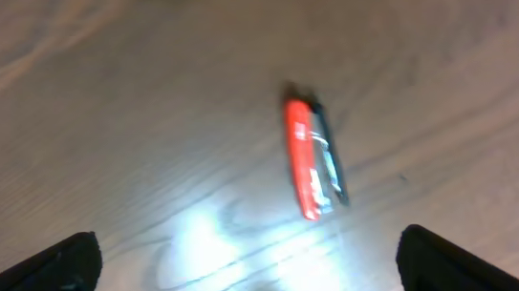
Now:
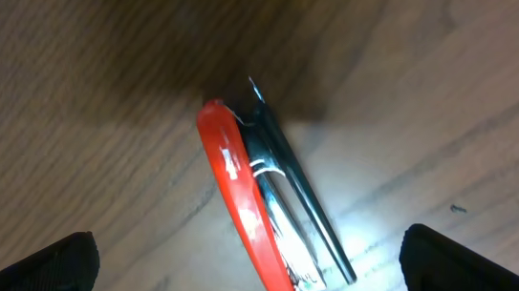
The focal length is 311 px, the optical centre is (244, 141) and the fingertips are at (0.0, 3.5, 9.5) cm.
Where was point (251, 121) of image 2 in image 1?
[315, 112]
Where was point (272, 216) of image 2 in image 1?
[313, 164]
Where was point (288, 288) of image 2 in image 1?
[313, 205]
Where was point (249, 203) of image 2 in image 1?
[305, 154]
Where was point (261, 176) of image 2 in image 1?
[313, 141]
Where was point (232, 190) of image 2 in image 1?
[297, 145]
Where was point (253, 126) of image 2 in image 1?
[315, 115]
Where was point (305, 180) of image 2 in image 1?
[334, 147]
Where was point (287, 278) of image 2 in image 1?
[314, 200]
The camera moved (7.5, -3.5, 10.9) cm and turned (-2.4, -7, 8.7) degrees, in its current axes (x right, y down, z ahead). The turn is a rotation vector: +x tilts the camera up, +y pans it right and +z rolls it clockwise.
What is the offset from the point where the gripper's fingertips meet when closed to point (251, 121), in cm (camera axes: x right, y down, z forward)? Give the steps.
Match in image 1: (315, 112)
Lens distortion: small
Corrected for the turn = (315, 112) rotated by (2.4, 7, -8.7) degrees = (350, 84)
Parallax in x = 350 - 251 = 99 px
Pixels from centre = 350 - 244 = 106 px
Depth = (focal length × move right - pixels from centre × move ahead) / parallax = (311 × 7.5 - 106 × 10.9) / 99 = (2332.5 - 1155.4) / 99 = 1177.1 / 99 = 11.9 cm
Right of the camera = (x - centre x) × depth / focal length = (251 - 244) × 11.9 / 311 = 0.3 cm
Down from the camera = (y - centre y) × depth / focal length = (121 - 141) × 11.9 / 311 = -0.8 cm
Offset = (right, down, depth) - fingertips = (0.3, -0.8, 11.9) - (0.0, 3.5, 9.5) = (0.3, -4.3, 2.4) cm
Is that point where the fingertips would close? no
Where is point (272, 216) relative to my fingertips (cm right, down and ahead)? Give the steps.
Match in image 1: (313, 164)
Lens distortion: small
Corrected for the turn = (313, 164) rotated by (2.4, 7, -8.7) degrees = (356, 138)
Parallax in x = 356 - 272 = 84 px
Pixels from centre = 356 - 244 = 112 px
Depth = (focal length × move right - pixels from centre × move ahead) / parallax = (311 × 7.5 - 112 × 10.9) / 84 = (2332.5 - 1220.8) / 84 = 1111.7 / 84 = 13.2 cm
Right of the camera = (x - centre x) × depth / focal length = (272 - 244) × 13.2 / 311 = 1.2 cm
Down from the camera = (y - centre y) × depth / focal length = (216 - 141) × 13.2 / 311 = 3.2 cm
Offset = (right, down, depth) - fingertips = (1.2, 3.2, 13.2) - (0.0, 3.5, 9.5) = (1.2, -0.3, 3.7) cm
Is that point where the fingertips would close? no
